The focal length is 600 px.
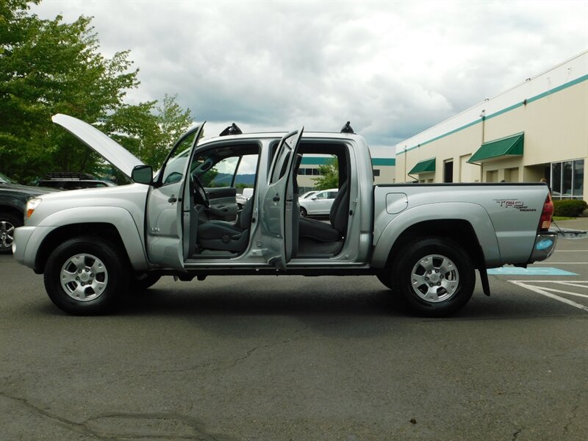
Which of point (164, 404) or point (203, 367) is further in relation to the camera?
point (203, 367)

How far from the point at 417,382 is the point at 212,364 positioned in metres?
1.61

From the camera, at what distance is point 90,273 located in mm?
6582

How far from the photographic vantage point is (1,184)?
12.6 metres

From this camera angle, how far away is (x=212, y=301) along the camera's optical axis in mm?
7594

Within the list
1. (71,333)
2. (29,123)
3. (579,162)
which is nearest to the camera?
(71,333)

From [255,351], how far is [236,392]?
1.05m

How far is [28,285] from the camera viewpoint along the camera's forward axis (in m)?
8.84

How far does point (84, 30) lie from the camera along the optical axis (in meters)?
24.5

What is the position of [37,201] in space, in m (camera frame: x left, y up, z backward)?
(2.86, 0.22, -6.73)

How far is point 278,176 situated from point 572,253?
396 inches

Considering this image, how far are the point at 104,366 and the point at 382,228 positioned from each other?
317cm

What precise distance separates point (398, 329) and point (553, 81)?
2703 cm

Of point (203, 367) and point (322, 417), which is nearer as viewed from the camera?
point (322, 417)

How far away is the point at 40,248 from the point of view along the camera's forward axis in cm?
667

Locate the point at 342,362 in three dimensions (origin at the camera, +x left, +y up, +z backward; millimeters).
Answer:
(-395, -1151, -4891)

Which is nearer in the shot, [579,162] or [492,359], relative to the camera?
[492,359]

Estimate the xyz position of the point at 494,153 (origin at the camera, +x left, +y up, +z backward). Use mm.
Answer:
(-11606, 3897, -35031)

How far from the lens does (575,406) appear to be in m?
3.89

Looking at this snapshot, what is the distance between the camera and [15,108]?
17.4 m

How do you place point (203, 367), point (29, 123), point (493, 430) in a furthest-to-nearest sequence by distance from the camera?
point (29, 123)
point (203, 367)
point (493, 430)

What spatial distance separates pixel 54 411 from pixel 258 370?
152cm

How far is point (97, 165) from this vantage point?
30828mm
